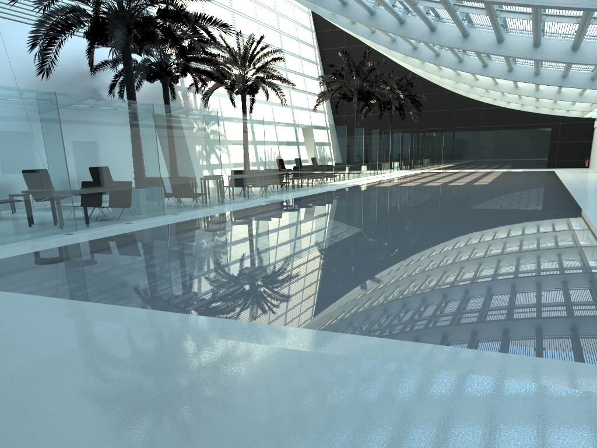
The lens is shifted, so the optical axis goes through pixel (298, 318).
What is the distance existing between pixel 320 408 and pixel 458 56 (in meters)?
19.8

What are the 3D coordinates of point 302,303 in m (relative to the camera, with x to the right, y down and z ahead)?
(0.04, -0.16, 5.21)

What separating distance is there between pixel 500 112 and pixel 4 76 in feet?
105

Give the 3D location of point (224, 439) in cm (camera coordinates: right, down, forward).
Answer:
(-39, 63, 265)

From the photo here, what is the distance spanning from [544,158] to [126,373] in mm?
37893

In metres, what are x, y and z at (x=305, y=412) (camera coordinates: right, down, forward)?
(0.04, 0.54, 2.92)

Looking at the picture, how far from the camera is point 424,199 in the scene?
16061 mm

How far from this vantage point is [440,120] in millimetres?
37985

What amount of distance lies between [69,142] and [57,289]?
546 cm

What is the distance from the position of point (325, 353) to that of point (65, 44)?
63.3 ft

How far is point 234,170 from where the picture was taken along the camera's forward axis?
15742mm

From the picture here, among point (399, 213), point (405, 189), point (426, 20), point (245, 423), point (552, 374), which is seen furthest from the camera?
point (405, 189)

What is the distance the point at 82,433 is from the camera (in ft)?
9.01

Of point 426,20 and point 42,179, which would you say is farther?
point 426,20

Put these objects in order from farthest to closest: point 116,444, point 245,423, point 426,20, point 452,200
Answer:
point 452,200 → point 426,20 → point 245,423 → point 116,444

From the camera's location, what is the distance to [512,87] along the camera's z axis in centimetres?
2465

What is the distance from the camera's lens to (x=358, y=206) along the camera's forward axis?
14.5 meters

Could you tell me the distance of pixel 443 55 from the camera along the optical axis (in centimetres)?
2008

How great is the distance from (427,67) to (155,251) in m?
22.9

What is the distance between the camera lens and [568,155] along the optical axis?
35308 millimetres

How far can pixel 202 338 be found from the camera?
4134 mm

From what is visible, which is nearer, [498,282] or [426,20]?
[498,282]
